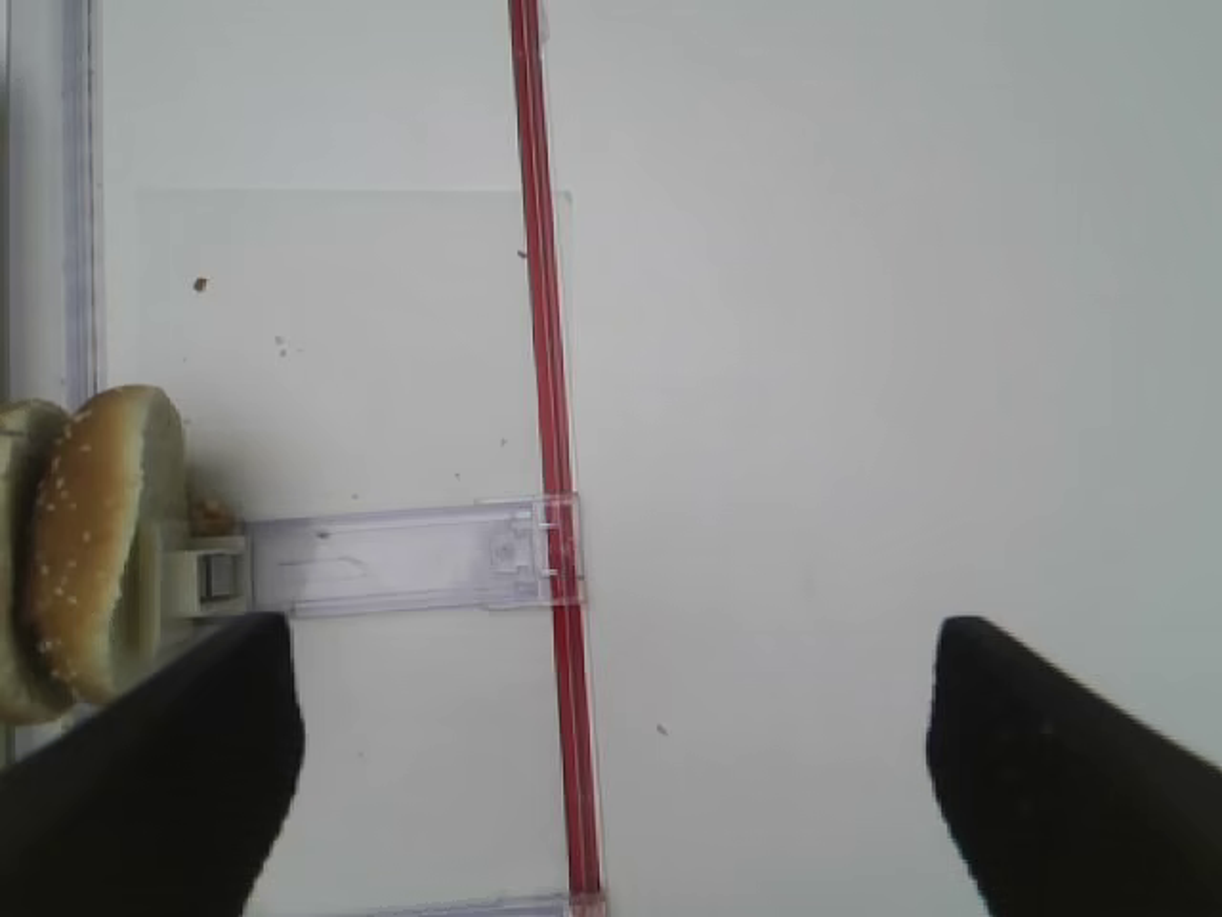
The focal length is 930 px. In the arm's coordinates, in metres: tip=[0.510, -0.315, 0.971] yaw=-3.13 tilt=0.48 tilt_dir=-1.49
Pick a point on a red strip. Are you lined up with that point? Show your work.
Red strip: at (556, 575)
Spot straight below the gripper: (629, 581)
Gap right in the picture ≈ -0.026 m
Gap up in the picture ≈ 0.001 m
Picture right, in the arm's axes = (cos(yaw), sin(yaw)) = (cos(-3.13), sin(-3.13)) = (-1.000, -0.012)
Picture up, in the arm's axes = (-sin(yaw), cos(yaw)) = (0.012, -1.000)
Move = gap right · picture right + gap up · picture up = -0.026 · (-1.000, -0.012) + 0.001 · (0.012, -1.000) = (0.026, -0.001) m
Goal = tip + move = (0.510, -0.315) + (0.026, -0.001) = (0.536, -0.316) m
Distance to move = √(0.026² + (-0.001)²) = 0.026 m
Lined up (within 0.02 m)? 0.026 ≥ 0.02, so no
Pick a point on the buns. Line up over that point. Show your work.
Buns: at (96, 537)
Spot straight below the gripper: (629, 581)
Gap right in the picture ≈ -0.136 m
Gap up in the picture ≈ 0.016 m
Picture right, in the arm's axes = (cos(yaw), sin(yaw)) = (cos(-3.13), sin(-3.13)) = (-1.000, -0.012)
Picture up, in the arm's axes = (-sin(yaw), cos(yaw)) = (0.012, -1.000)
Move = gap right · picture right + gap up · picture up = -0.136 · (-1.000, -0.012) + 0.016 · (0.012, -1.000) = (0.136, -0.014) m
Goal = tip + move = (0.510, -0.315) + (0.136, -0.014) = (0.646, -0.329) m
Distance to move = √(0.136² + (-0.014)²) = 0.137 m
Already lined up (within 0.02 m)? 0.137 ≥ 0.02, so no
